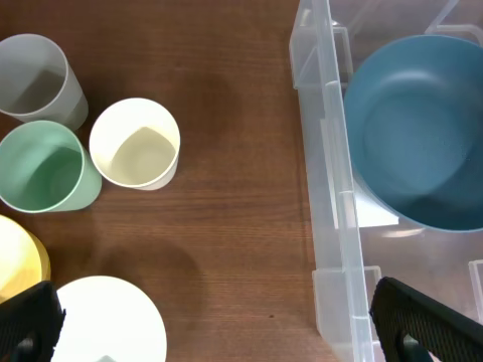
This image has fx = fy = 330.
<question>Going 20 centimetres along the direction the fingers point: short of the blue bowl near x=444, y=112 still? Return a boolean.</question>
<answer>True</answer>
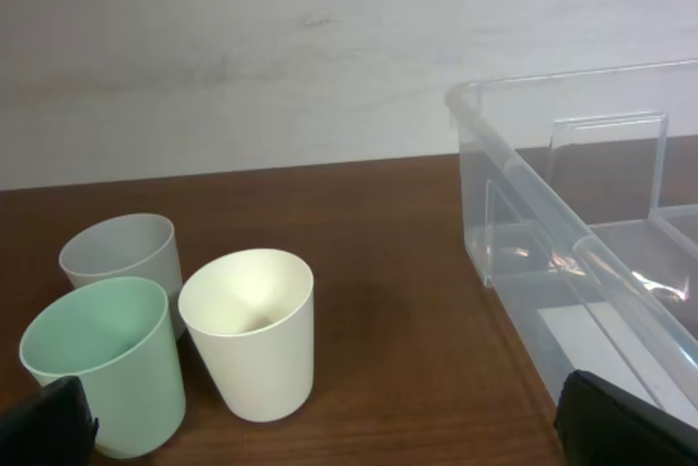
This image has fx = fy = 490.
<question>Going 31 centimetres along the direction the fingers point: short of the green cup still? Return a boolean.</question>
<answer>False</answer>
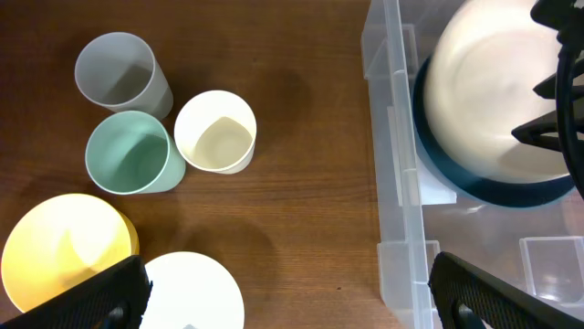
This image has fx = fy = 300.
<question>Going 9 centimetres along the direction the fingers point: short of the green cup still? Return a boolean.</question>
<answer>True</answer>
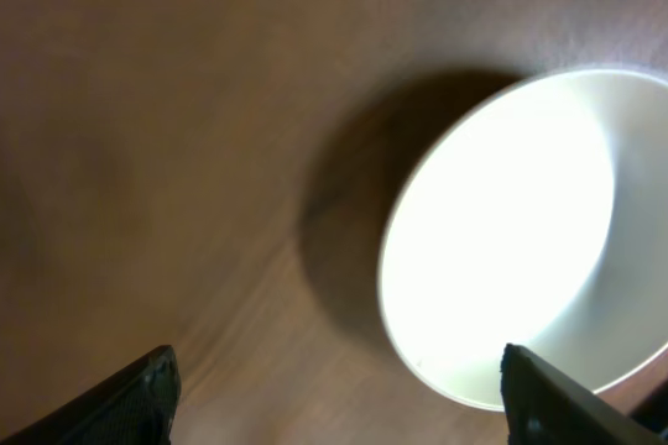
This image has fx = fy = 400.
<question>Going 30 centimetres along the direction the fingers point: short of the white bowl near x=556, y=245 still? Return a boolean.</question>
<answer>False</answer>
